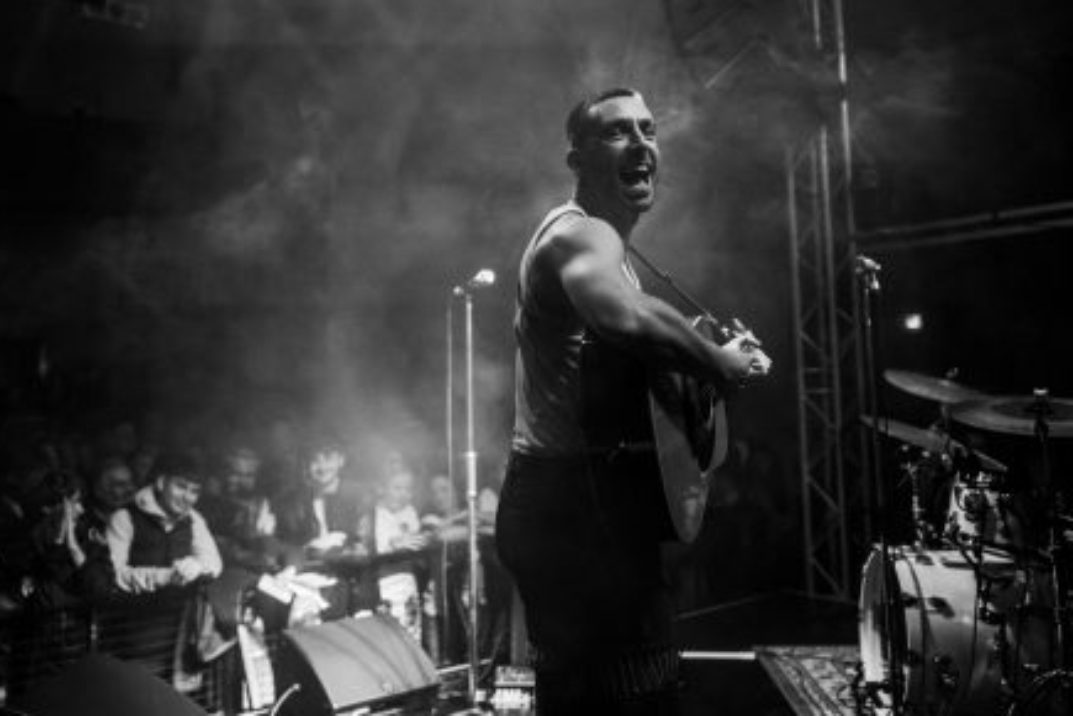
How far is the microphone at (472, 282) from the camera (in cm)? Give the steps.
Edges: (451, 292), (496, 273)
Real span across the line of sight: about 24.7 cm
Span in the image = sqrt((496 - 451)^2 + (292 - 273)^2) = 49 px
Focal length: about 890 px
Depth = focal length * real span / span in the image = 890 * 24.7 / 49 = 448.6 cm
